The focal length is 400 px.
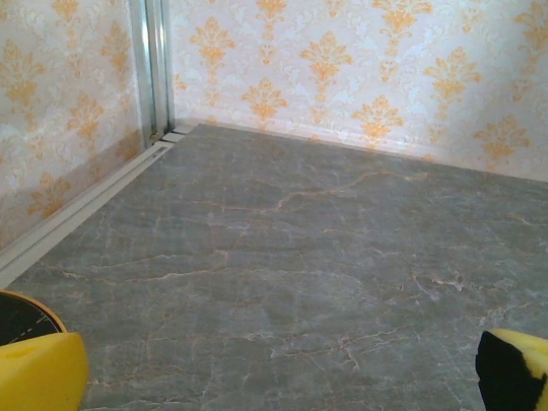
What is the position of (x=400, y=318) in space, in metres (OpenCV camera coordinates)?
(0.083, 0.074, 0.262)

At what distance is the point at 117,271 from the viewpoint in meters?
0.280

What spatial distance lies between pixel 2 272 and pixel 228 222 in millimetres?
167

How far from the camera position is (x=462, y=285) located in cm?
29.3

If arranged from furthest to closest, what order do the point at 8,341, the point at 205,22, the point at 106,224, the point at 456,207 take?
the point at 205,22
the point at 456,207
the point at 106,224
the point at 8,341

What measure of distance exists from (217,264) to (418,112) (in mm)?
311

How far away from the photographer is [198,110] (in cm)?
54.4

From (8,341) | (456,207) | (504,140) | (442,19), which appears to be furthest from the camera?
(504,140)

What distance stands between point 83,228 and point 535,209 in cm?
42.2

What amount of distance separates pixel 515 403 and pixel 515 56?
0.436 metres

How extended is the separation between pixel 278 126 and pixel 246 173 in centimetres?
13.0

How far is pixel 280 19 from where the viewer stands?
45.9 centimetres

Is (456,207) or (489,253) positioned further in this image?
(456,207)

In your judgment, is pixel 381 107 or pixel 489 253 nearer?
pixel 489 253

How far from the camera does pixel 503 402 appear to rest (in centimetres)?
8.3

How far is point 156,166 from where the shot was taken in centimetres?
41.8

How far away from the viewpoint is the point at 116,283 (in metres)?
0.270

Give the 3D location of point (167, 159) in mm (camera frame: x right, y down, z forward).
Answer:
(-115, -50, 433)

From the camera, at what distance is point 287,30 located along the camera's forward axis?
0.463 metres

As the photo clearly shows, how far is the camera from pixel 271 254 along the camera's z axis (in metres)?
0.309

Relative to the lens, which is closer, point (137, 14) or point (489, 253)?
point (489, 253)

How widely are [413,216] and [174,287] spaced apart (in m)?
0.225

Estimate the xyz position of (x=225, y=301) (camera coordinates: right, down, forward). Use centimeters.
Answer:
(-3.2, 6.4, 26.4)
